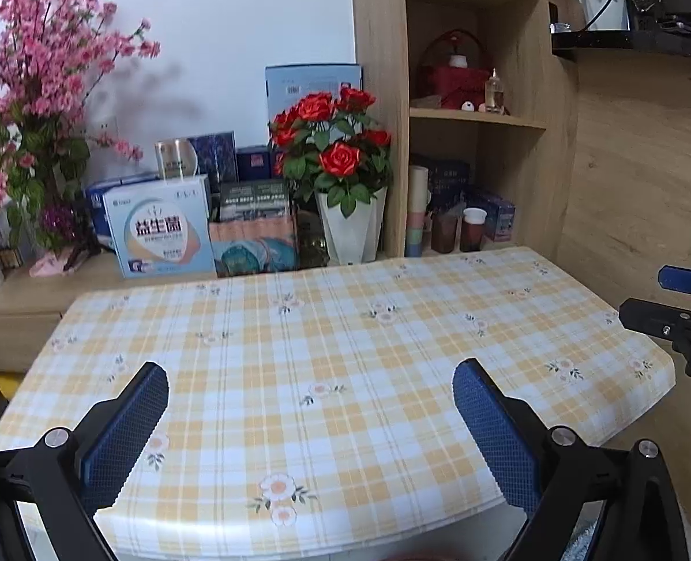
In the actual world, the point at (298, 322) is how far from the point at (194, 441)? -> About 29.2 cm
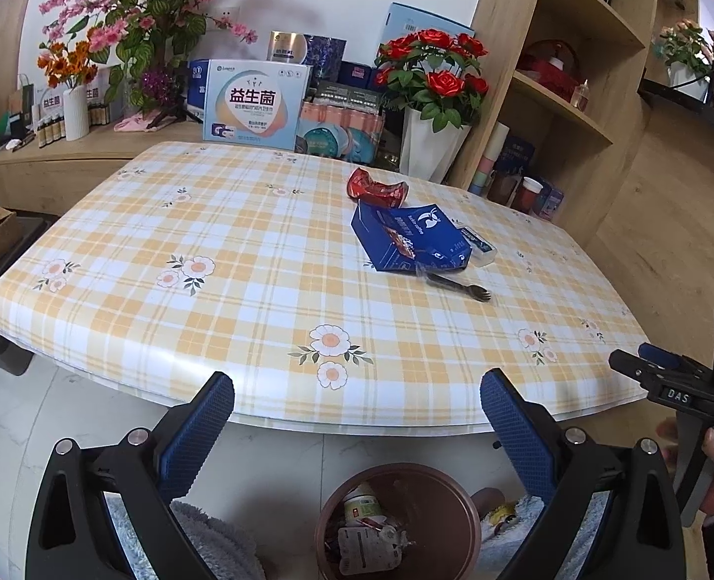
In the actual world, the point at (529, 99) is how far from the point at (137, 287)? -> About 121.7 cm
